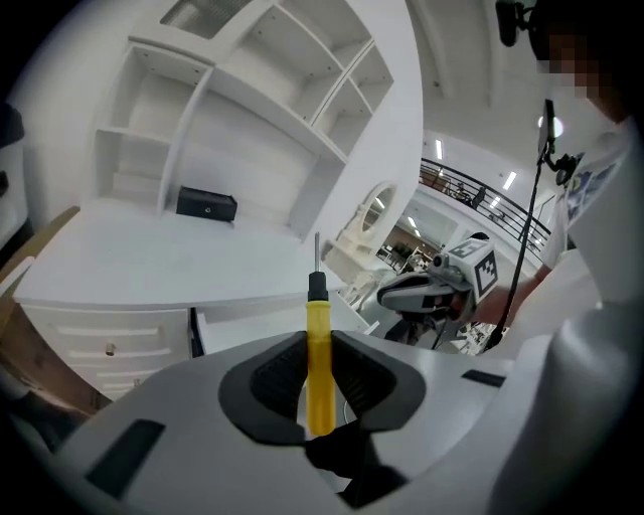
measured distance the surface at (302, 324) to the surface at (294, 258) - 26.5 cm
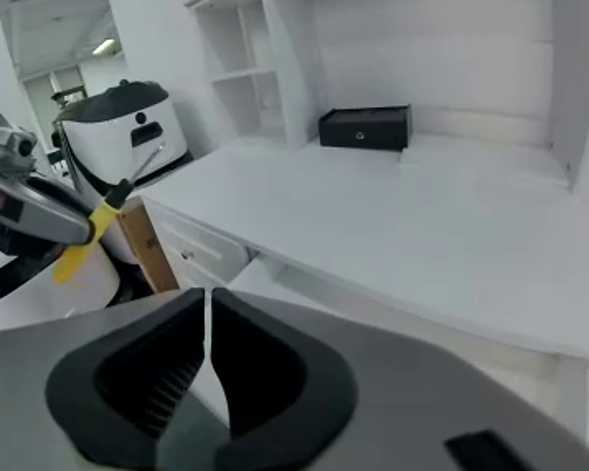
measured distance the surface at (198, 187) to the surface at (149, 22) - 111.4 cm
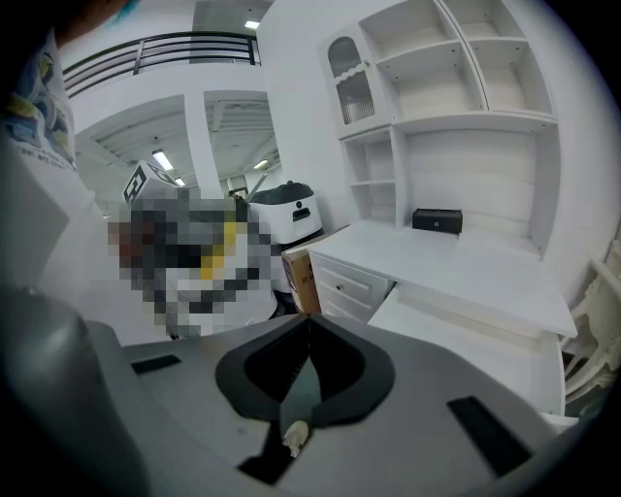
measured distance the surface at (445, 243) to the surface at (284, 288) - 106.2 cm
